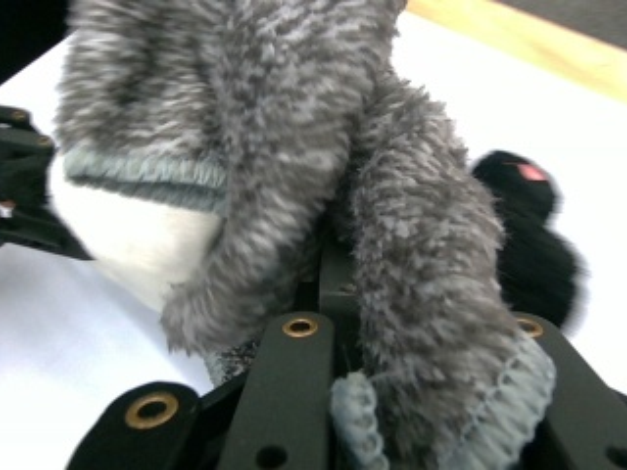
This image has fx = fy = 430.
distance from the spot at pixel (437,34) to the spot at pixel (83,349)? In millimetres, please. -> Roughly 347 mm.
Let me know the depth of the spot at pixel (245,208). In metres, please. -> Maybe 0.096 m.
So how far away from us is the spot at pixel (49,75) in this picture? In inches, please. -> 16.3 in from the camera.
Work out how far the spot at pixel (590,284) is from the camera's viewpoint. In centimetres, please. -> It's roughly 22.8 cm from the lens.
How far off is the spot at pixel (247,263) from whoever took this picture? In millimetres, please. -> That's 97 mm.
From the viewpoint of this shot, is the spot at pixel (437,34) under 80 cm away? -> yep
